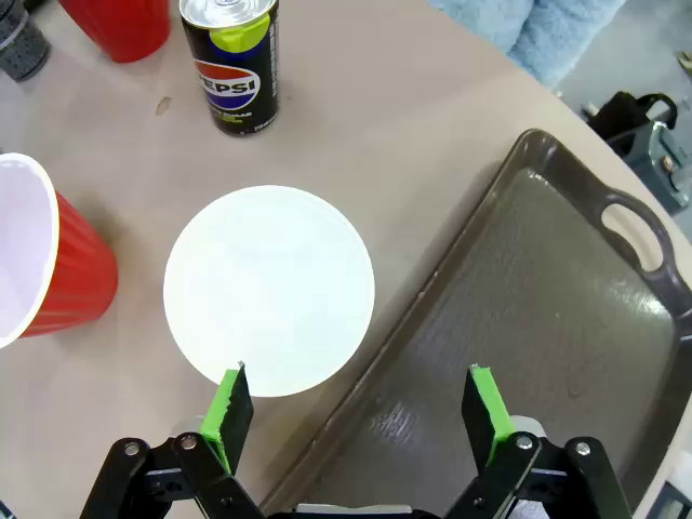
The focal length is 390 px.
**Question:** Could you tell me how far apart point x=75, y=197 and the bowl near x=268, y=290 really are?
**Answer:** The distance is about 0.18 m.

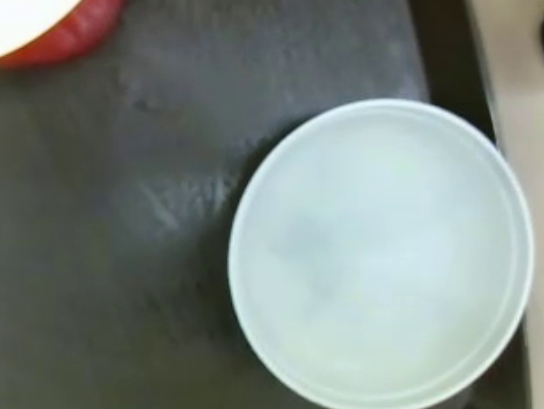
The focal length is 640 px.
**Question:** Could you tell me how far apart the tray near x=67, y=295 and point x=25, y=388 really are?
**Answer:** The distance is about 0.05 m.

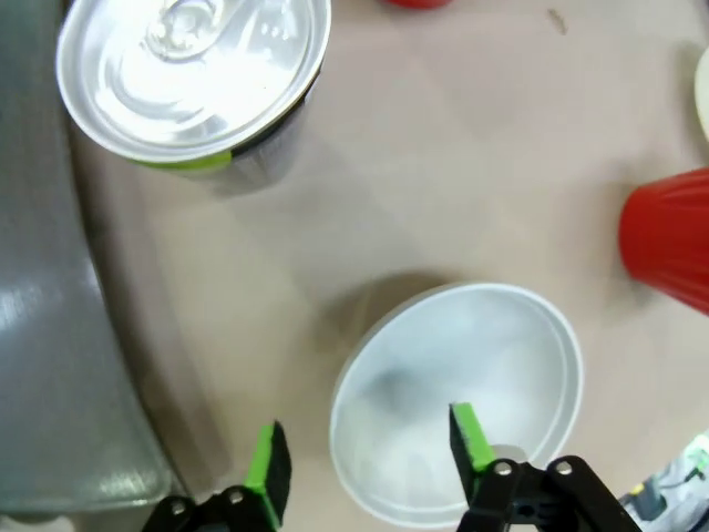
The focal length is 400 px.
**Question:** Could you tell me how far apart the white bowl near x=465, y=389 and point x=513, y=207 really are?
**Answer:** The distance is about 0.10 m.

